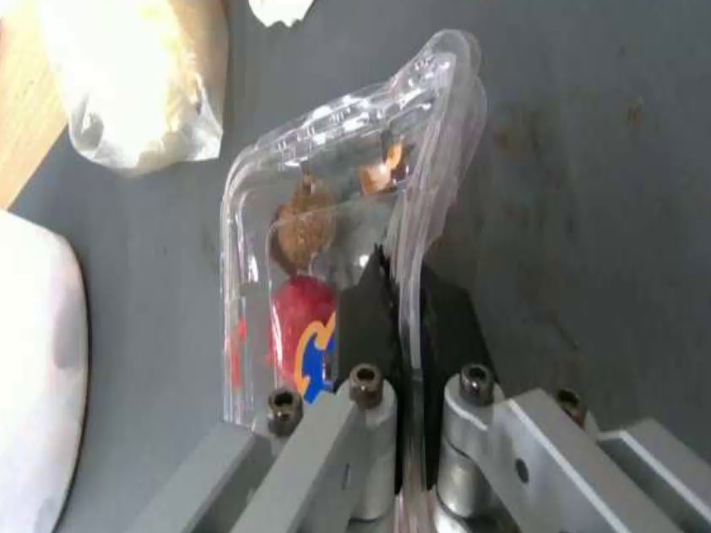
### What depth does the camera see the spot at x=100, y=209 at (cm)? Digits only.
26.9

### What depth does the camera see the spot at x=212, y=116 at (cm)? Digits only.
19.1

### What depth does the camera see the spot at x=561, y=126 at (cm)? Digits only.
11.2

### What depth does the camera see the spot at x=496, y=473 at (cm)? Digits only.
8.4

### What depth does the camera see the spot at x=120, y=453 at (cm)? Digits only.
21.9

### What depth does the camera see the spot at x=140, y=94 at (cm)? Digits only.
18.4

